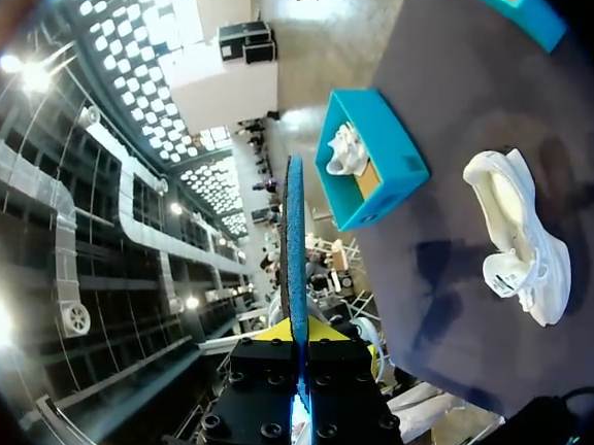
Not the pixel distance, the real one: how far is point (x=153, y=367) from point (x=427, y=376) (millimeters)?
6160 mm.
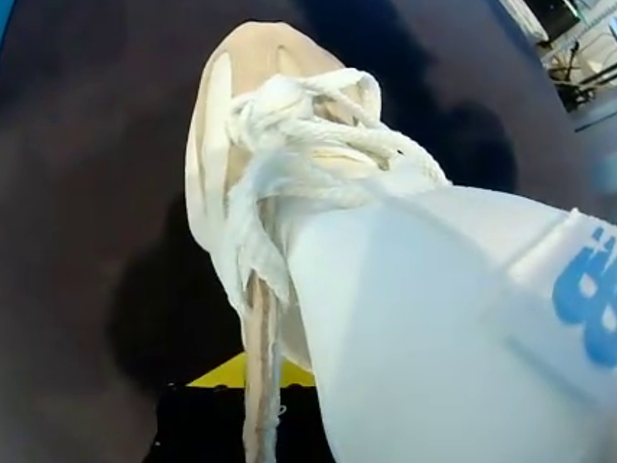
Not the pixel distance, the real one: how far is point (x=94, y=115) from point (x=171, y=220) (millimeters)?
97 mm.
